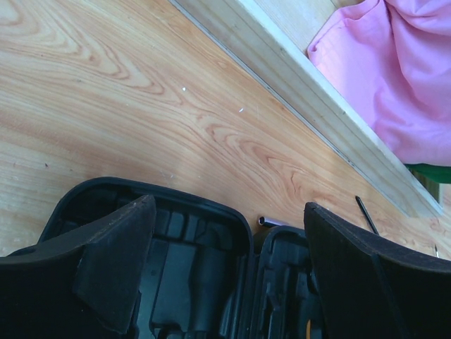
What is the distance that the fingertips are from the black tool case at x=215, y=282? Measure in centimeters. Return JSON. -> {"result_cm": 9.4}
